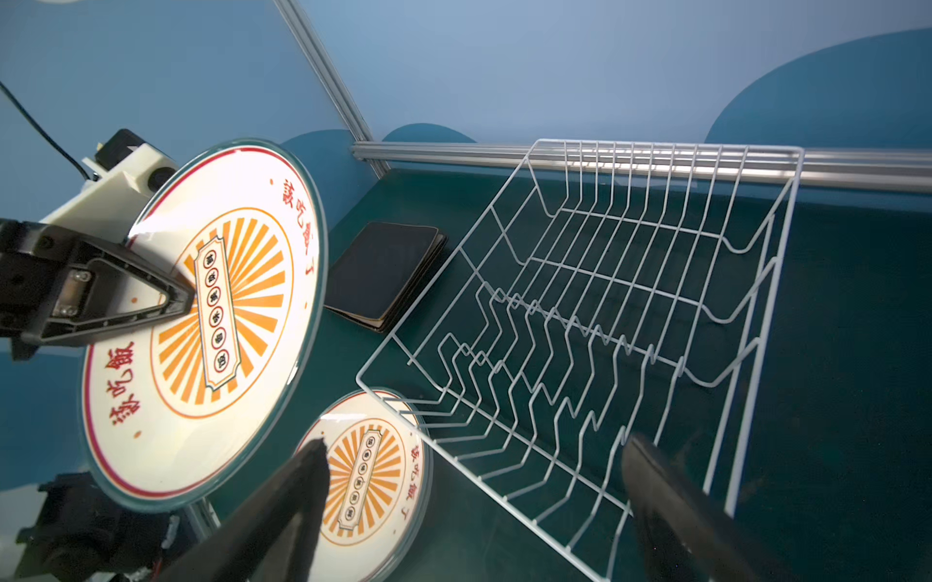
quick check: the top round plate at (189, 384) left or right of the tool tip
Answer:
Left.
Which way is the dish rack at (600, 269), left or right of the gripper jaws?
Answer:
Right.
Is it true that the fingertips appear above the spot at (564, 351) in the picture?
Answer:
No.
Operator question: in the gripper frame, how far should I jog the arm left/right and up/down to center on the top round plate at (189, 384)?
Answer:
16.1 centimeters to the left / 5.6 centimeters down.
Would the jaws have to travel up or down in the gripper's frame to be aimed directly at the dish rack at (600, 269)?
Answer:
Down.
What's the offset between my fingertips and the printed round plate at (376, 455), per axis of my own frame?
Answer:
11.4 centimeters to the left / 29.9 centimeters down / 20.6 centimeters forward.
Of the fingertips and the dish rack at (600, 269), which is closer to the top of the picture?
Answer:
The dish rack at (600, 269).
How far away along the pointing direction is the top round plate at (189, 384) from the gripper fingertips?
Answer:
Around 8.0 centimeters.
